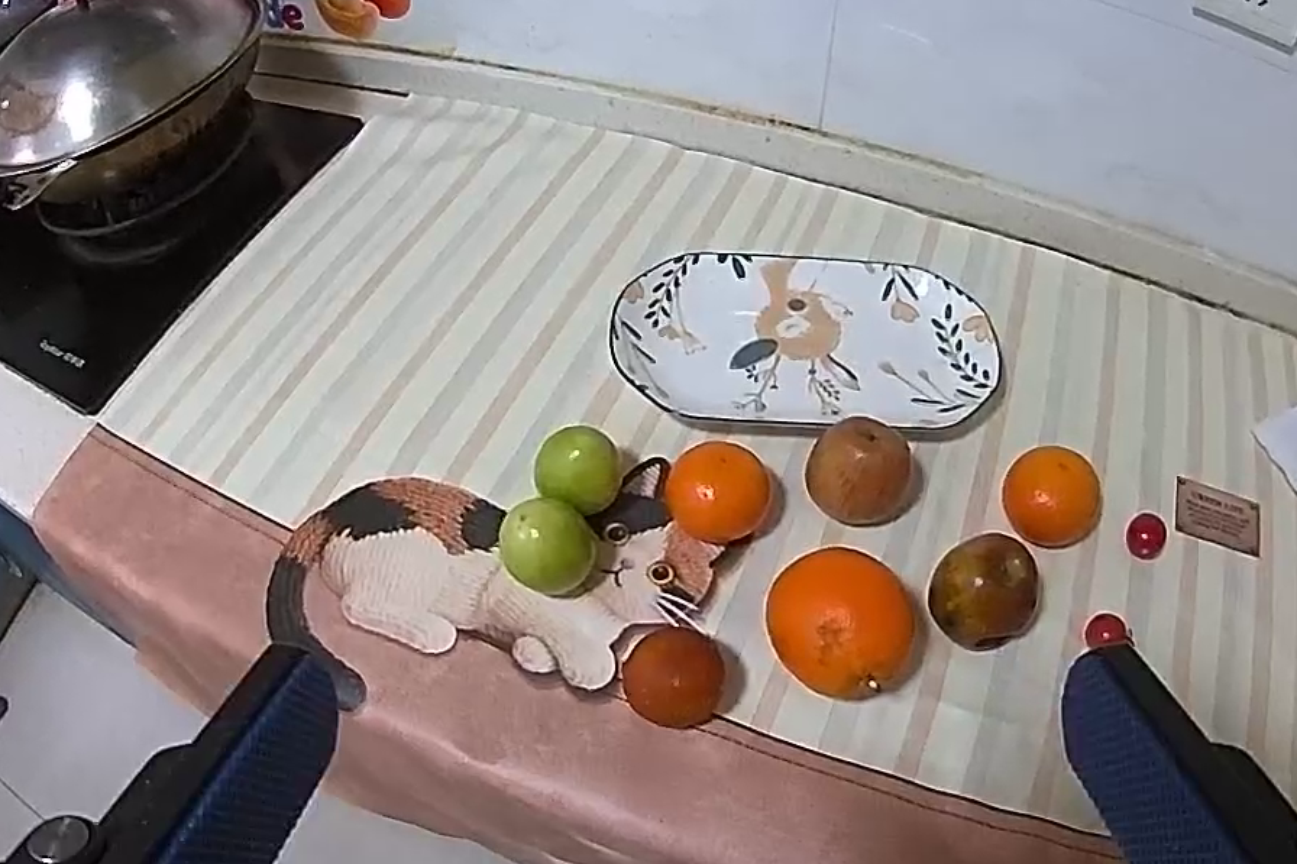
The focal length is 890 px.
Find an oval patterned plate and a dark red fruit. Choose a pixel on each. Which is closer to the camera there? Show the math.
Oval patterned plate: pixel (807, 339), depth ≈ 64.3 cm
Dark red fruit: pixel (673, 679), depth ≈ 44.1 cm
Comparison: 44.1 < 64.3
Closer: dark red fruit
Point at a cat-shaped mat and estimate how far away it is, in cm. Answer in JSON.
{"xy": [458, 566], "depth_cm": 52.6}
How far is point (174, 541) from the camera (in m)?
0.52
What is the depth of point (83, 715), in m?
1.15
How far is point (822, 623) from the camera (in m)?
0.44
